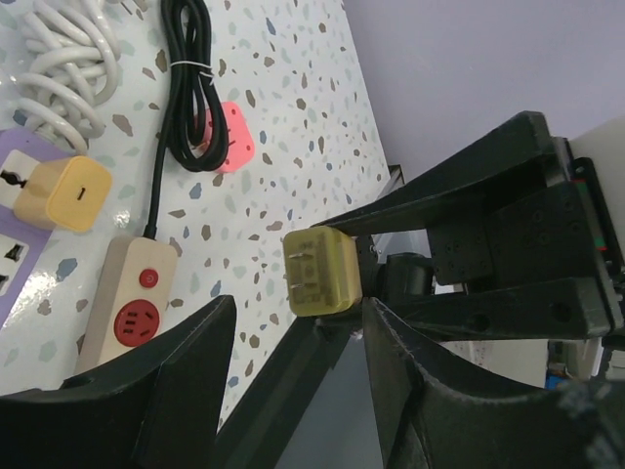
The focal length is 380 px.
In the picture, is moving to the yellow plug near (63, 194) from the centre a move towards or away from the left edge? Answer in JSON.
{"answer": "towards"}
If the next step is grabbing the yellow plug, which way, right or left in the camera image, should the gripper head? Answer in JSON.
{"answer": "left"}
